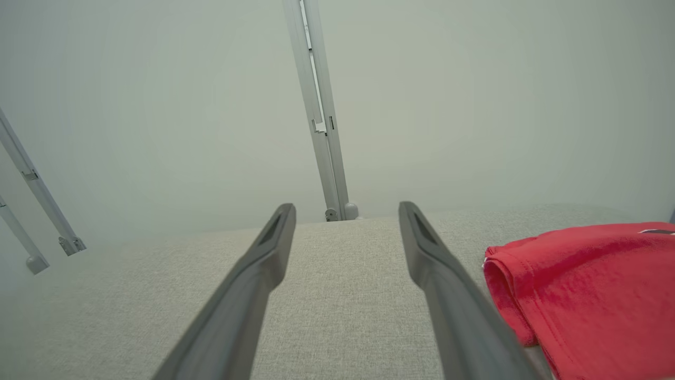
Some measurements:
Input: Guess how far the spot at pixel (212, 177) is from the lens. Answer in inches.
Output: 31.2 in
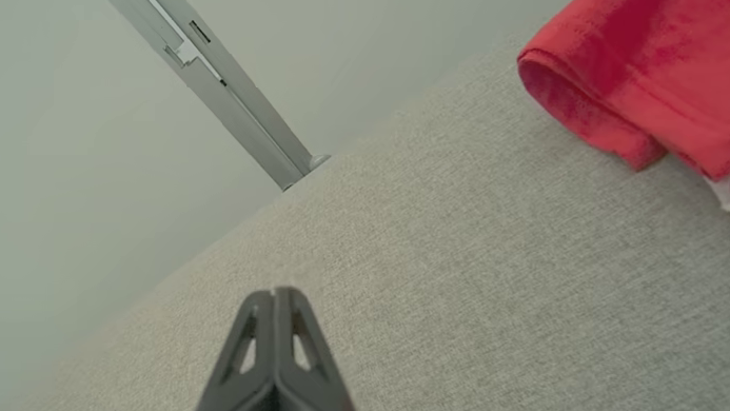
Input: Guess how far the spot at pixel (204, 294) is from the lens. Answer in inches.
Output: 15.8 in
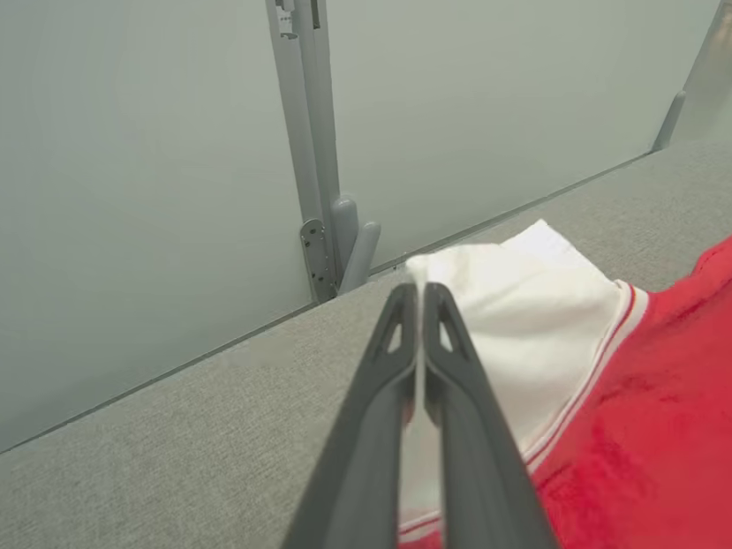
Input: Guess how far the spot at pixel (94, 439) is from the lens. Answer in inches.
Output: 10.1 in
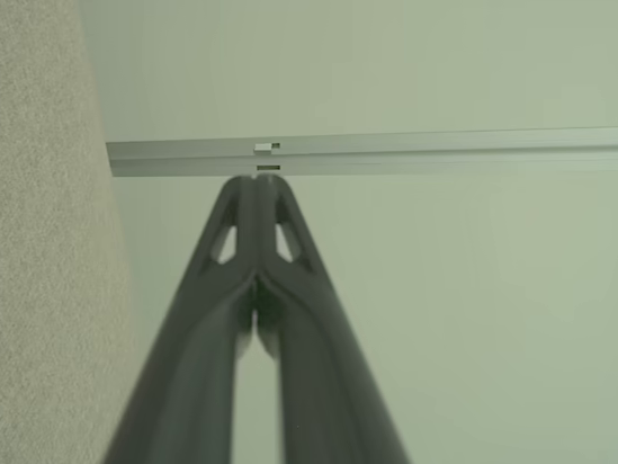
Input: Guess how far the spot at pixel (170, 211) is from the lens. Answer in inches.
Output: 33.6 in
